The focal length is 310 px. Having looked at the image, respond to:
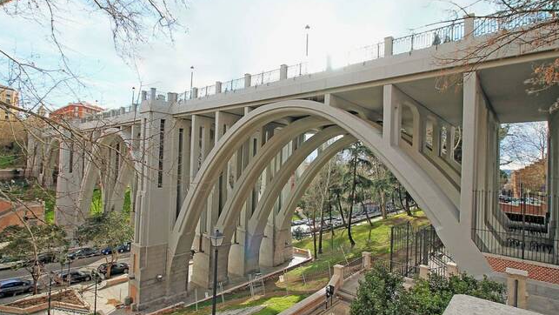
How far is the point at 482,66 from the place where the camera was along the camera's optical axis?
7.07 m

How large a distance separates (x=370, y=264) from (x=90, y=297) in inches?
603

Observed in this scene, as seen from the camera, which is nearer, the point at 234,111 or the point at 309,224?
the point at 234,111

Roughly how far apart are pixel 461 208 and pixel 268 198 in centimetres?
1149

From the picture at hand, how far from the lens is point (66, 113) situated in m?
3.61

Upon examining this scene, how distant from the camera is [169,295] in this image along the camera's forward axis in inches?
605

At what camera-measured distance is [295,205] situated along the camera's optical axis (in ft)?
65.2

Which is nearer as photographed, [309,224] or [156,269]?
[156,269]

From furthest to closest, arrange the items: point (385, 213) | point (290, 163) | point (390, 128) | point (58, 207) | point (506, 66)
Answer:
1. point (385, 213)
2. point (290, 163)
3. point (390, 128)
4. point (506, 66)
5. point (58, 207)

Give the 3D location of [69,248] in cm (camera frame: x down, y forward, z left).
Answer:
(546, 1884, 1262)

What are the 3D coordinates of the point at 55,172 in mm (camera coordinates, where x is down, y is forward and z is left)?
(231, 4756, 3389)

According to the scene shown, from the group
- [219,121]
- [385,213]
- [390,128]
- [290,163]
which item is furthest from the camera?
[385,213]

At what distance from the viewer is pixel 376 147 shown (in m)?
8.93

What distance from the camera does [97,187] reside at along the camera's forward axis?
100 feet

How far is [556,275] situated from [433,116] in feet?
24.0

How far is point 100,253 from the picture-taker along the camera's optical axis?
79.0ft

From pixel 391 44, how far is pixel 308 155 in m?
9.63

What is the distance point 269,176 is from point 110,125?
15159 mm

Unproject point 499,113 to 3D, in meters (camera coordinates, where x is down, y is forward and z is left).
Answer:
(-1.72, 12.03, -8.60)

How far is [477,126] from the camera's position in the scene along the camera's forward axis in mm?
7696

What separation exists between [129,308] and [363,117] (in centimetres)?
1374

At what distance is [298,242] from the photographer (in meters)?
26.5

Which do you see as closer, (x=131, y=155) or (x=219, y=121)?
(x=131, y=155)
